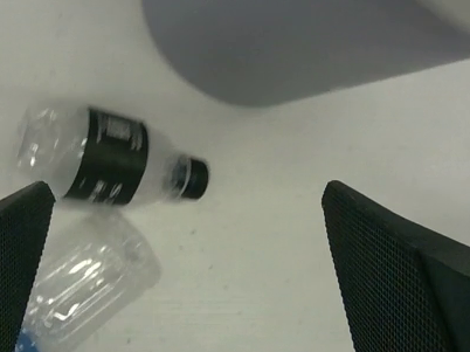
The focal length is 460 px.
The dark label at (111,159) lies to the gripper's left.
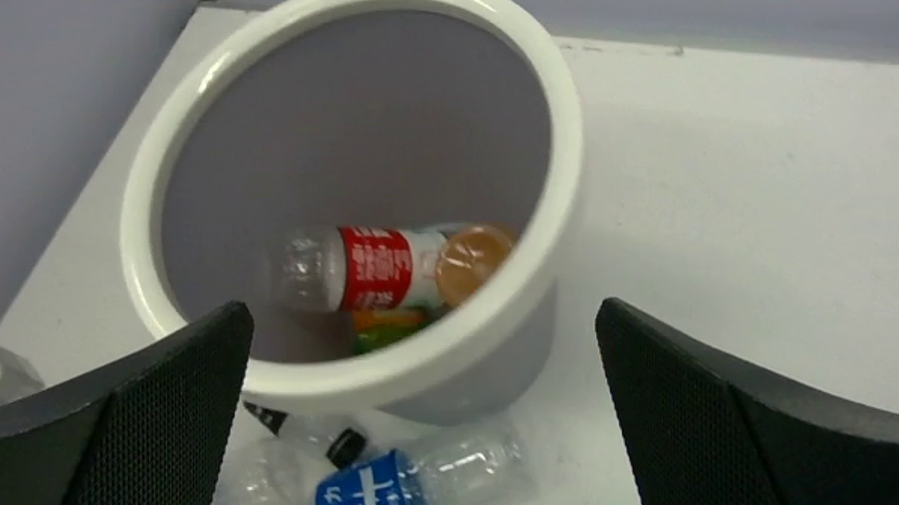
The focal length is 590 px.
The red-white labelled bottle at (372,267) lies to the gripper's left.
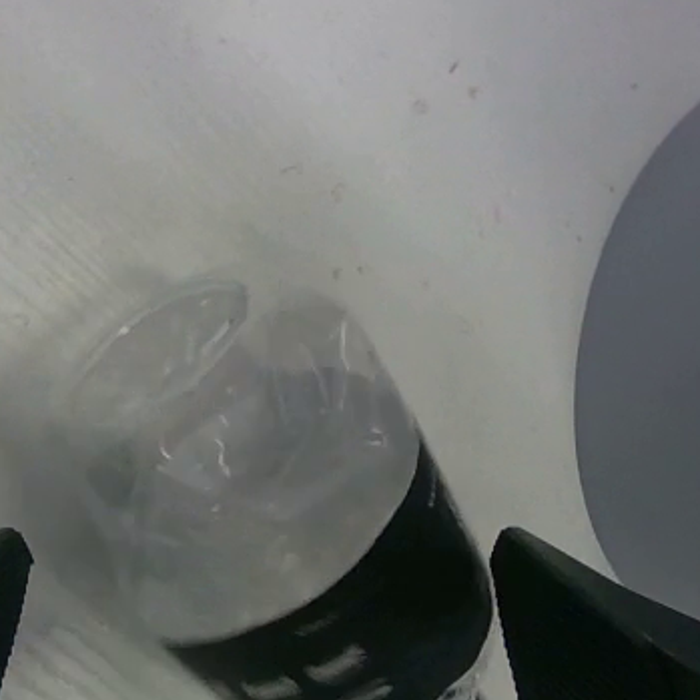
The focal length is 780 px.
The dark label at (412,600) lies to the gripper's right.
